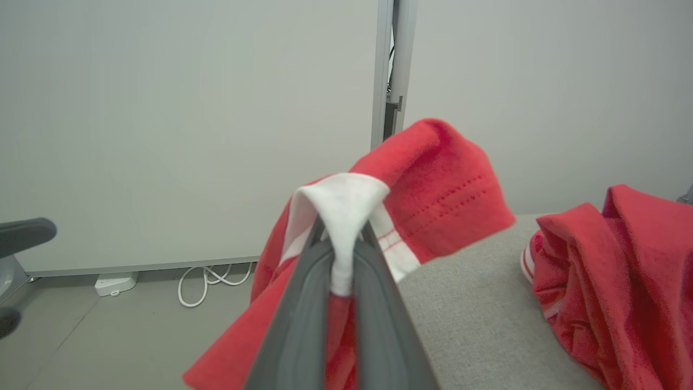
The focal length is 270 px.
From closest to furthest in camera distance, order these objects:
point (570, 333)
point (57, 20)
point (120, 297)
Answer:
point (570, 333)
point (57, 20)
point (120, 297)

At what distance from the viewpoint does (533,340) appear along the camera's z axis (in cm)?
22.5

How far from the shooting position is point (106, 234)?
649 mm

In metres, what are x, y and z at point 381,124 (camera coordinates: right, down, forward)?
(0.088, -0.161, 0.623)

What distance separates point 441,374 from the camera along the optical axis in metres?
0.22

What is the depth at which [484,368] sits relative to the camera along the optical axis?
0.21 metres

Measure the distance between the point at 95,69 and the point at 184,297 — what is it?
57.2cm

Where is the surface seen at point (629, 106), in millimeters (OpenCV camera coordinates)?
(766, -230, 667)

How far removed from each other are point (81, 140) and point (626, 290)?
0.86 metres

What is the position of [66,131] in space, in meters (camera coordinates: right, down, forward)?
(-0.584, -0.129, 0.528)

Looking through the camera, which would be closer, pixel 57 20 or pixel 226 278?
pixel 57 20

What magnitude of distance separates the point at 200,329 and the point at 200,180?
359 mm

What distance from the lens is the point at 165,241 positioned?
2.239 feet

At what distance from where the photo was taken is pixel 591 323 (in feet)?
0.61

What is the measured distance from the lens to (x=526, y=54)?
1.898ft

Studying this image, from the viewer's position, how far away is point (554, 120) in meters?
0.66

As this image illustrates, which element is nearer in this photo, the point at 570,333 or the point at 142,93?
the point at 570,333

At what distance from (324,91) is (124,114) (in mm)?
417

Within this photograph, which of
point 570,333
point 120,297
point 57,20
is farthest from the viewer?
point 120,297

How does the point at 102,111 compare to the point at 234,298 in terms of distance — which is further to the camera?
the point at 234,298

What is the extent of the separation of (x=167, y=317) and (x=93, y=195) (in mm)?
343

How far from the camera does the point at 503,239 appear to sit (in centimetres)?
35.9

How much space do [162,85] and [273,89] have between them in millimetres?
219
